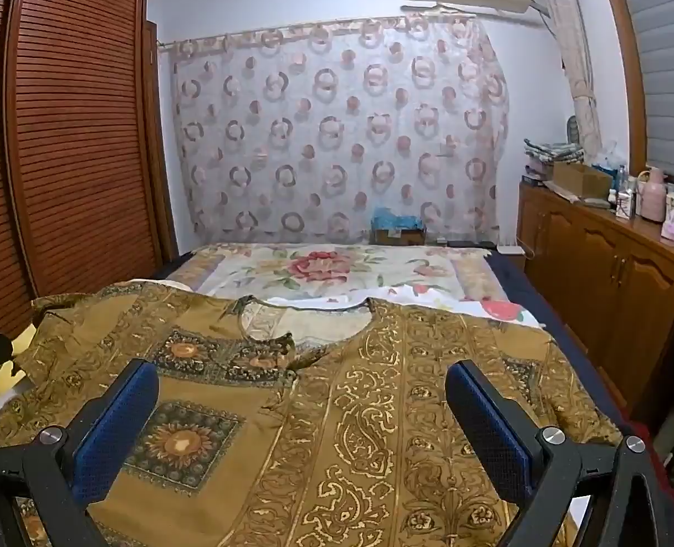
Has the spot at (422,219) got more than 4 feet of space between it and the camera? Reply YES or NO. YES.
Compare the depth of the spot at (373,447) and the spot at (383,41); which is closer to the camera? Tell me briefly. The spot at (373,447) is closer.
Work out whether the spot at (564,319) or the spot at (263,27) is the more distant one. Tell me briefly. That's the spot at (263,27).
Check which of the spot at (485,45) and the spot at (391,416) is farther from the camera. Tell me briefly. The spot at (485,45) is more distant.
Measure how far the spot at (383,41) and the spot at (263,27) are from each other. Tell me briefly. Roughly 2.5 feet in a straight line.
